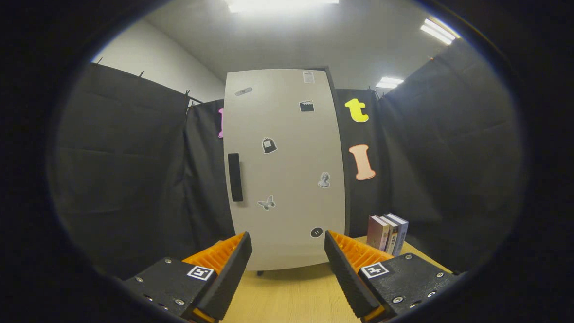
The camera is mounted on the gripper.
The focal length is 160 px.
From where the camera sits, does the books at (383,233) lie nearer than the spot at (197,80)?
yes

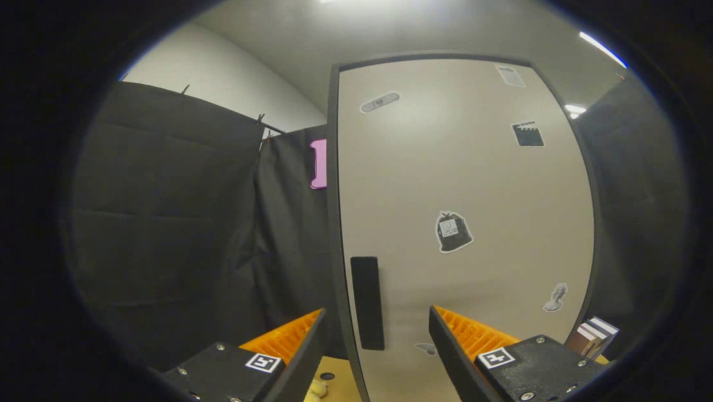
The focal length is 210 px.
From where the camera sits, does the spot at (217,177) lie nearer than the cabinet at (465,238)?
no

